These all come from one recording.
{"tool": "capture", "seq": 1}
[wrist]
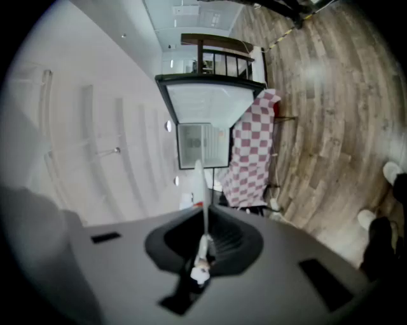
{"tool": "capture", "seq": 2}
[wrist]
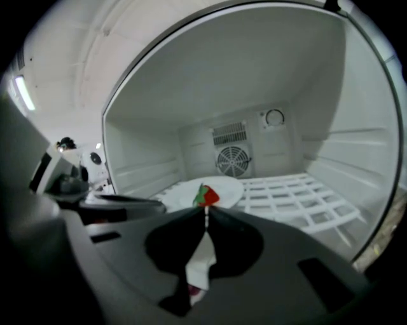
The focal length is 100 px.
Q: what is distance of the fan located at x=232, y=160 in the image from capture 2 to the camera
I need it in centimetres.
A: Depth: 23.3 cm.
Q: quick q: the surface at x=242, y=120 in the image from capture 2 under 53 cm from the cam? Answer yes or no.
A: Yes
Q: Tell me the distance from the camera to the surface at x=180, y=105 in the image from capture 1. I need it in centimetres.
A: Roughly 44.3 cm.
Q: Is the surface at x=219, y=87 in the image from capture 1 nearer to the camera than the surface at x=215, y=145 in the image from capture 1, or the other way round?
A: Pretty sure it's the surface at x=219, y=87 in the image from capture 1.
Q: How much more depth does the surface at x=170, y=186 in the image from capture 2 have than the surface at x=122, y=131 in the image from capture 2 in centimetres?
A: 10.5 cm behind.
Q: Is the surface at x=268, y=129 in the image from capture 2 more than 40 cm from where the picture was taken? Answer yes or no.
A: No
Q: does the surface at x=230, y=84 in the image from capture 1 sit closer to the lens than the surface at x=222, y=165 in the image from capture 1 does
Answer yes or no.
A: Yes
